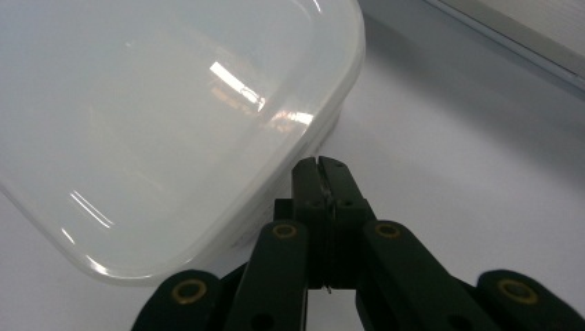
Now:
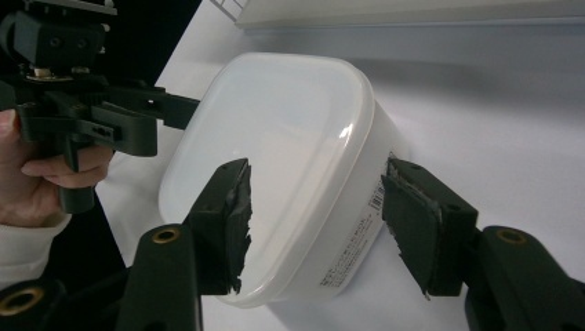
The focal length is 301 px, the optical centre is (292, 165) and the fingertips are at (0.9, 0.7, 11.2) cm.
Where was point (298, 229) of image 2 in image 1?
[233, 202]
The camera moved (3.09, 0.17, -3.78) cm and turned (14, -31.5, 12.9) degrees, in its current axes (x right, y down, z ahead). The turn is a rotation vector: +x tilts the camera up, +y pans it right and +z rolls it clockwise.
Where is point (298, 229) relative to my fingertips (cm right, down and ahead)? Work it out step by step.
Match in image 1: (233, 202)
Lens distortion: small
Without the rotation = (233, 202) rotated by (-14, 31.5, -12.9) degrees = (426, 280)
Parallax in x = 426 - 298 = 128 px
Pixels from centre = 426 - 292 = 134 px
Depth = (focal length × move right - pixels from centre × move ahead) / parallax = (301 × 3.09 - 134 × (-3.78)) / 128 = (930.09 - (-506.52)) / 128 = 1436.61 / 128 = 11.2 cm
Right of the camera = (x - centre x) × depth / focal length = (298 - 292) × 11.2 / 301 = 0.2 cm
Down from the camera = (y - centre y) × depth / focal length = (229 - 165) × 11.2 / 301 = 2.4 cm
Offset = (right, down, depth) - fingertips = (0.2, 2.4, 11.2) - (0.9, 0.7, 11.2) = (-0.7, 1.7, 0.0) cm
If I closed now, would that point be between the fingertips? maybe
